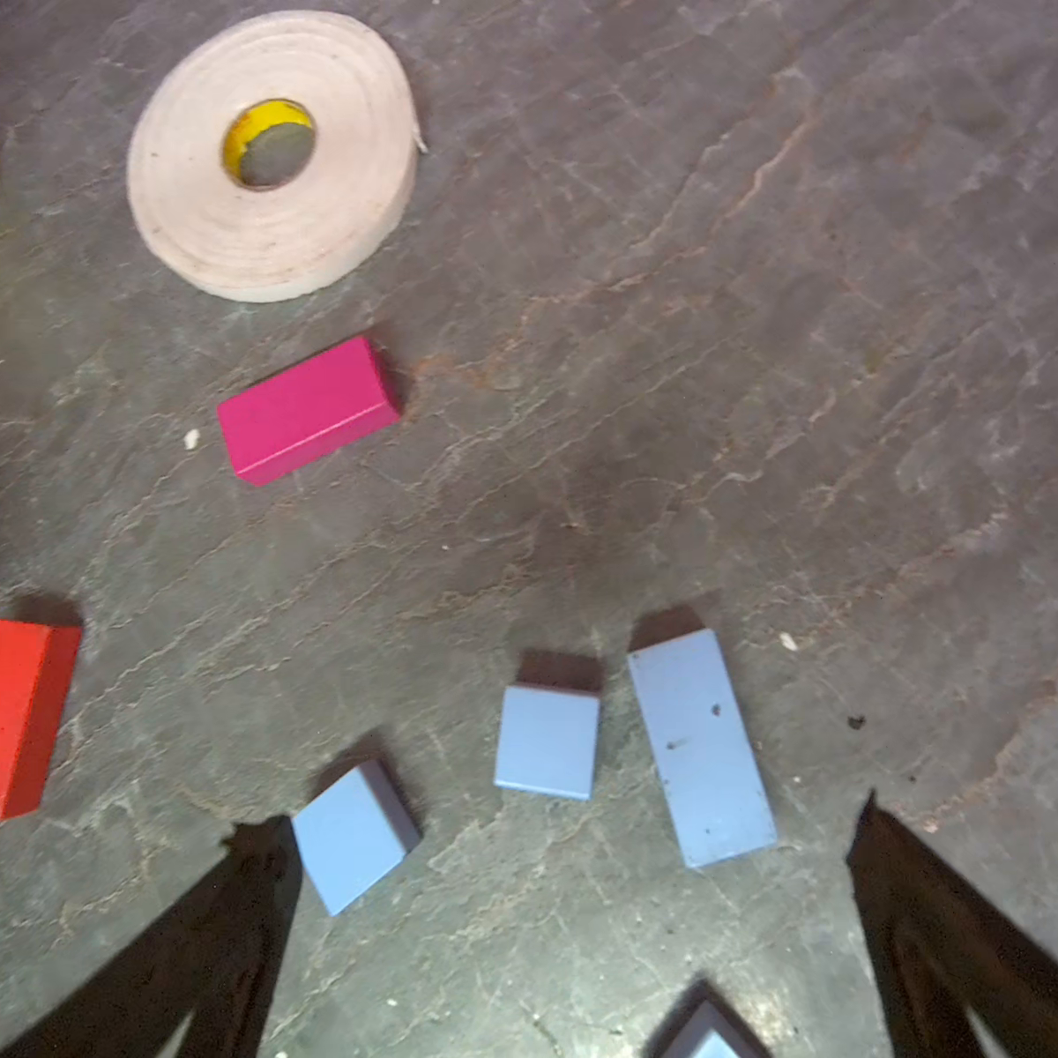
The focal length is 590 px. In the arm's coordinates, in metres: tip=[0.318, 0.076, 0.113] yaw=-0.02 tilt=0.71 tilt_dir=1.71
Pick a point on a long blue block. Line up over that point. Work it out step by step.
Long blue block: pixel (701, 746)
Going straight down, the gripper lands at: (614, 761)
Gap right in the picture ≈ 0.028 m
Gap up in the picture ≈ 0.007 m
Picture right, in the arm's axes = (cos(yaw), sin(yaw)) = (cos(-0.02), sin(-0.02)) = (1.000, -0.020)
Picture up, in the arm's axes = (-sin(yaw), cos(yaw)) = (0.020, 1.000)
Move = gap right · picture right + gap up · picture up = 0.028 · (1.000, -0.020) + 0.007 · (0.020, 1.000) = (0.028, 0.006) m
New position = tip + move = (0.318, 0.076) + (0.028, 0.006) = (0.346, 0.082) m
Distance to move = √(0.028² + 0.006²) = 0.029 m
Lined up to begin with (within 0.02 m)? 0.029 ≥ 0.02, so no
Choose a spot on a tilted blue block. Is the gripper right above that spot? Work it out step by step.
Tilted blue block: pixel (357, 838)
Going straight down, the gripper lands at: (614, 761)
Gap right in the picture ≈ -0.078 m
Gap up in the picture ≈ -0.021 m
Picture right, in the arm's axes = (cos(yaw), sin(yaw)) = (cos(-0.02), sin(-0.02)) = (1.000, -0.020)
Picture up, in the arm's axes = (-sin(yaw), cos(yaw)) = (0.020, 1.000)
Move = gap right · picture right + gap up · picture up = -0.078 · (1.000, -0.020) + (-0.021) · (0.020, 1.000) = (-0.078, -0.019) m
New position = tip + move = (0.318, 0.076) + (-0.078, -0.019) = (0.240, 0.057) m
Distance to move = √((-0.078)² + (-0.019)²) = 0.080 m
Lined up (within 0.02 m)? 0.080 ≥ 0.02, so no
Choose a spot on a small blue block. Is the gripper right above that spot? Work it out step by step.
Small blue block: pixel (544, 742)
Going straight down, the gripper lands at: (614, 761)
Gap right in the picture ≈ -0.020 m
Gap up in the picture ≈ 0.007 m
Picture right, in the arm's axes = (cos(yaw), sin(yaw)) = (cos(-0.02), sin(-0.02)) = (1.000, -0.020)
Picture up, in the arm's axes = (-sin(yaw), cos(yaw)) = (0.020, 1.000)
Move = gap right · picture right + gap up · picture up = -0.020 · (1.000, -0.020) + 0.007 · (0.020, 1.000) = (-0.020, 0.007) m
New position = tip + move = (0.318, 0.076) + (-0.020, 0.007) = (0.298, 0.083) m
Distance to move = √((-0.020)² + 0.007²) = 0.021 m
Lined up (within 0.02 m)? 0.021 ≥ 0.02, so no
